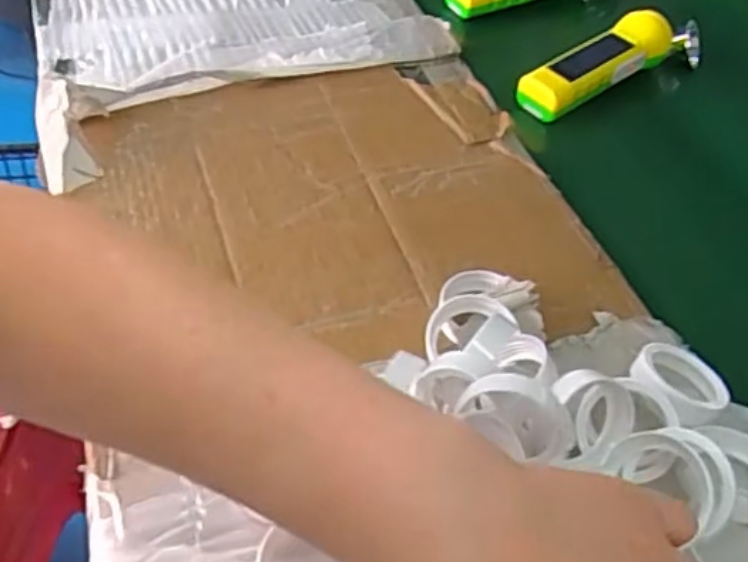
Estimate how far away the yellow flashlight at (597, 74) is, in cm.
68.1
